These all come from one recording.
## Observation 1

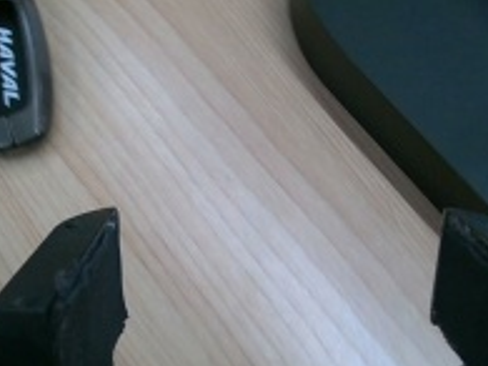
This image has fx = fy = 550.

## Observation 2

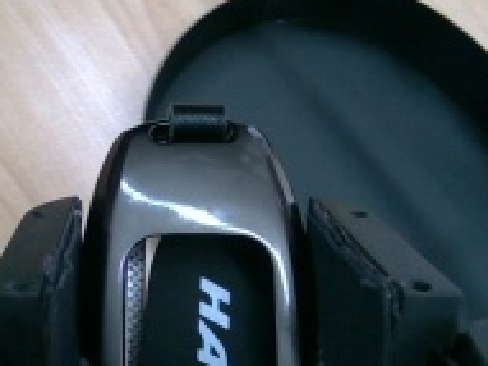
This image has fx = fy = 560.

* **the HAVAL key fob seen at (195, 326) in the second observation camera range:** 3 inches
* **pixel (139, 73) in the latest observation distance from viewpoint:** 10 inches
